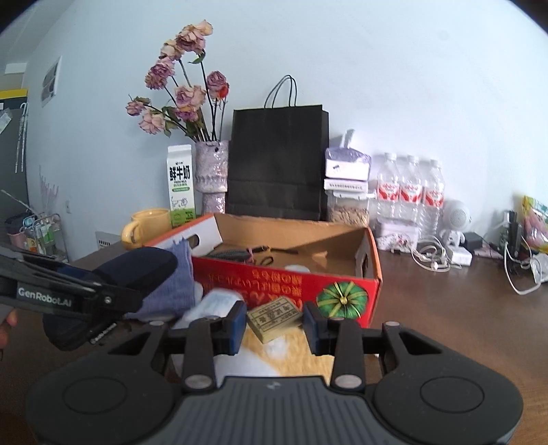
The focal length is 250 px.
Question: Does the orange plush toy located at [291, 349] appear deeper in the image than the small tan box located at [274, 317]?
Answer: yes

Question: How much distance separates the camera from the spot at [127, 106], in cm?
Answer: Depth: 60.7 cm.

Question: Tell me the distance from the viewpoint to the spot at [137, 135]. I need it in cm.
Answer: 87.2 cm from the camera.

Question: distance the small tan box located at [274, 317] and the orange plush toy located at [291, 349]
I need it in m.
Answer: It comes to 0.059 m.

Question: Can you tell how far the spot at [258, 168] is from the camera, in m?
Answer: Roughly 0.638 m from the viewpoint.

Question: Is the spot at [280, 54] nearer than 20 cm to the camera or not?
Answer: no

